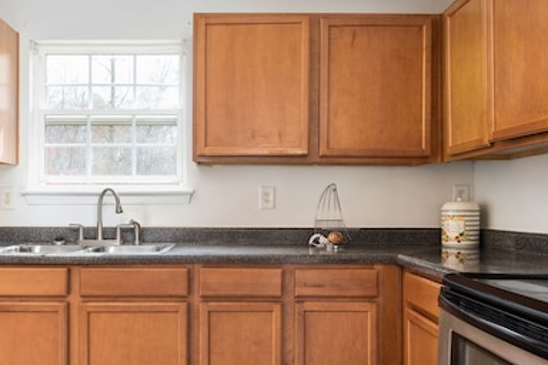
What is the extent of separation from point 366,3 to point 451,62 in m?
0.69

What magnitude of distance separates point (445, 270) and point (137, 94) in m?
1.98

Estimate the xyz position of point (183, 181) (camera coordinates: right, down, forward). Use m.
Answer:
(-0.53, 0.00, 3.01)

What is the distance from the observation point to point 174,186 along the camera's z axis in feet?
9.90

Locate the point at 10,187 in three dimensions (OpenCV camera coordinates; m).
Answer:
(-1.51, 0.03, 2.90)

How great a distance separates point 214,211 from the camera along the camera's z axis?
9.81 ft

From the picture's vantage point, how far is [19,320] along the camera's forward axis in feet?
7.51

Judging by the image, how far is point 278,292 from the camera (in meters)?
2.41

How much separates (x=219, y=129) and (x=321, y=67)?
0.61 meters

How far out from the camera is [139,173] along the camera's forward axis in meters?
3.04

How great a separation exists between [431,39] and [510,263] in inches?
47.9

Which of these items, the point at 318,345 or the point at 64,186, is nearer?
the point at 318,345

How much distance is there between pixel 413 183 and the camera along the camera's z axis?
3.09 meters

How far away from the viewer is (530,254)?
97.6 inches

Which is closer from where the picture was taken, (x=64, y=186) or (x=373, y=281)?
(x=373, y=281)

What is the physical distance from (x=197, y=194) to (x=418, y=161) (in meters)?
1.21

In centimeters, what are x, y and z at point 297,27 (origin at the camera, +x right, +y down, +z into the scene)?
(12, -79, 271)

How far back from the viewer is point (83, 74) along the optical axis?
3038mm

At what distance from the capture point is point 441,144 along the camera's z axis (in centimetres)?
280

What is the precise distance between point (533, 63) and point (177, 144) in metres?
1.85

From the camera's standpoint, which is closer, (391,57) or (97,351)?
(97,351)
